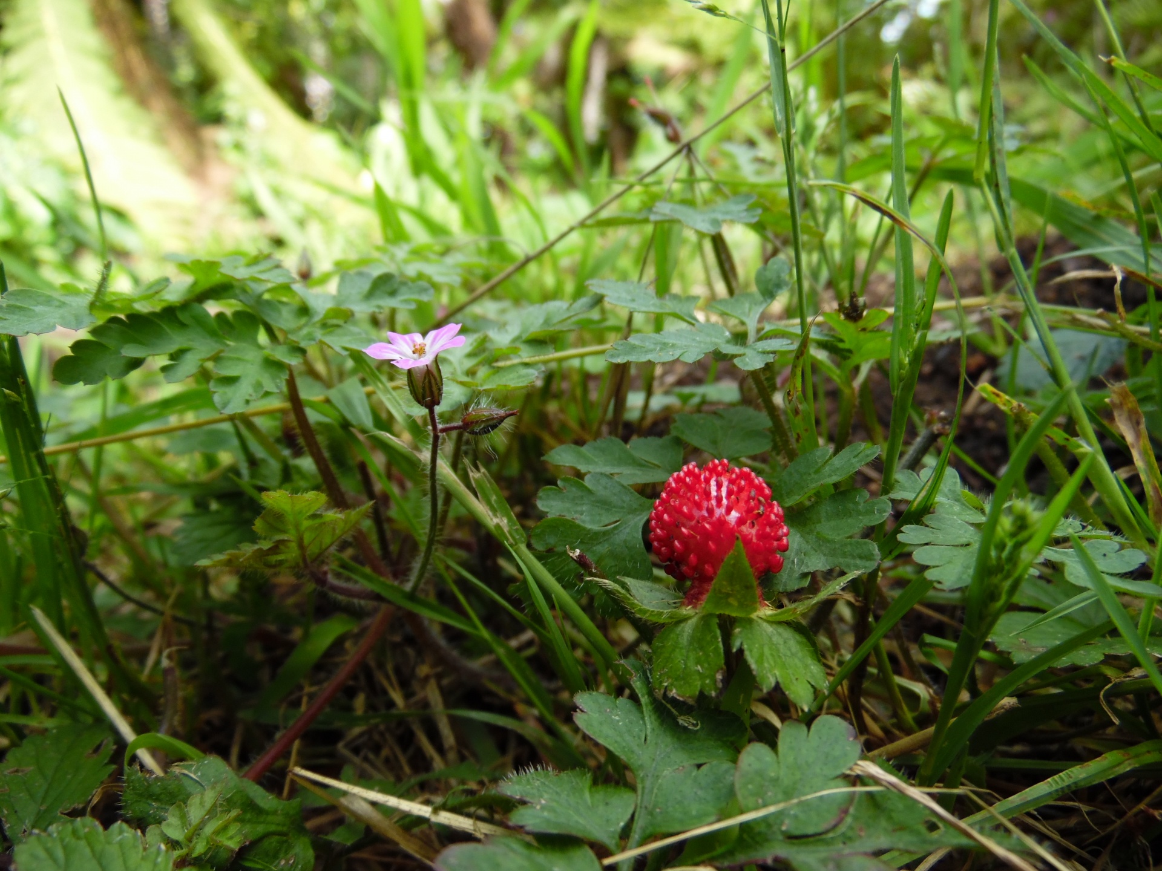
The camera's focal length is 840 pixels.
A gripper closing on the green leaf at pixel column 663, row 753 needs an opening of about 0.02 m.
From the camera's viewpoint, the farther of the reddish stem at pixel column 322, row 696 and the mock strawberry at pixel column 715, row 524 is the reddish stem.
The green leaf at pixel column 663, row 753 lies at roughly 0.08 m from the camera.
